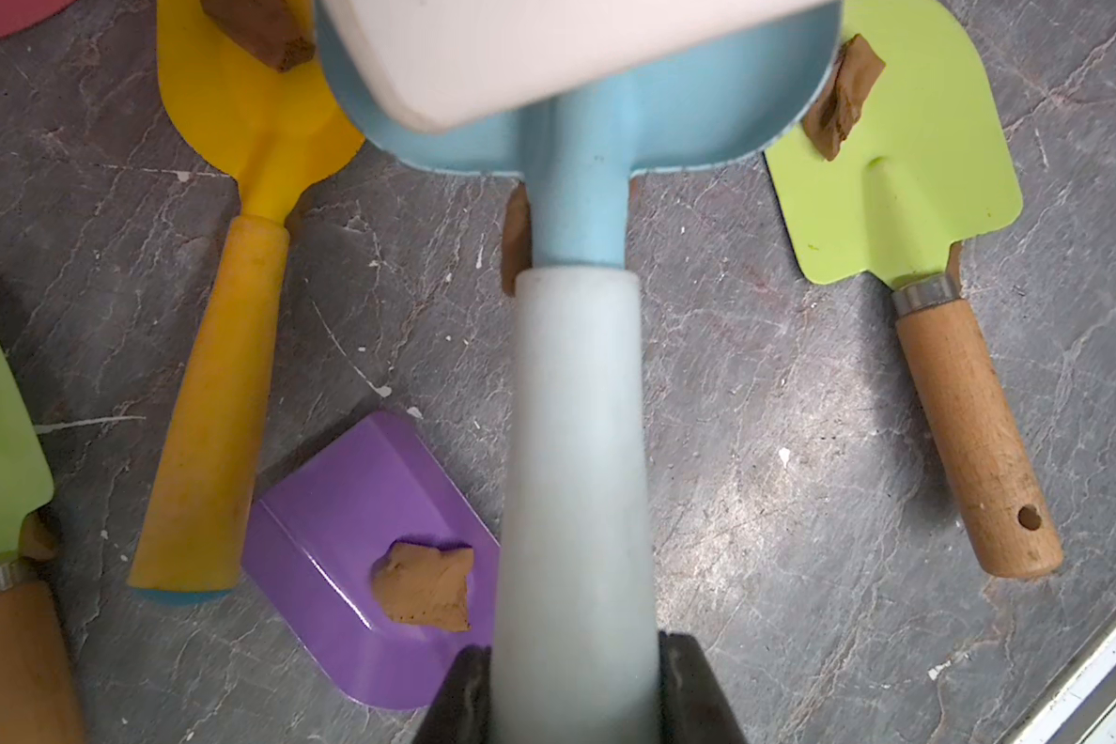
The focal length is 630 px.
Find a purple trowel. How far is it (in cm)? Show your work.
Position in the image: (367, 495)
Opposite edges: (297, 635), (469, 506)
Size in the image = √((469 − 297)² + (635 − 506)²) = 215 px
Physical size ≈ 6.7 cm
Distance = focal length × physical size ÷ size in the image = 630 × 6.7 ÷ 215 = 19.6 cm
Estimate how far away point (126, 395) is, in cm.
21.0
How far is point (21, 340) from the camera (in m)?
0.209
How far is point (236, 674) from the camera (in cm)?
21.4
